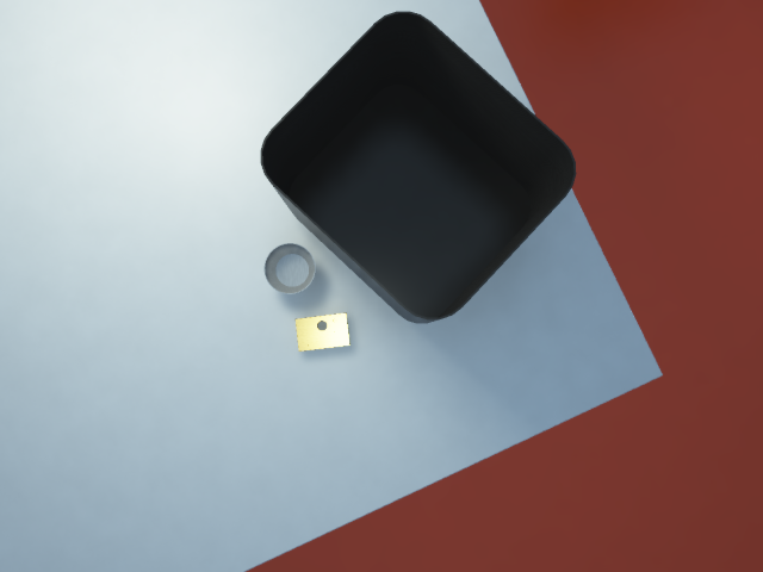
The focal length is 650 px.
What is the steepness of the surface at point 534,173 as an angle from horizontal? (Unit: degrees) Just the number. 90
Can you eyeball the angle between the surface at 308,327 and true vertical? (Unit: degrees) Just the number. 90
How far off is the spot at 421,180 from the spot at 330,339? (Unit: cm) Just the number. 33.6
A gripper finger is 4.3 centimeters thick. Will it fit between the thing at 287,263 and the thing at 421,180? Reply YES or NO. NO.
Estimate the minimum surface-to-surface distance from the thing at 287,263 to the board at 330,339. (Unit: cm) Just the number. 4.7
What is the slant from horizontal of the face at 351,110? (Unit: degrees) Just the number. 90
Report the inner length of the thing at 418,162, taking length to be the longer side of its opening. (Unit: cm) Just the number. 36.9
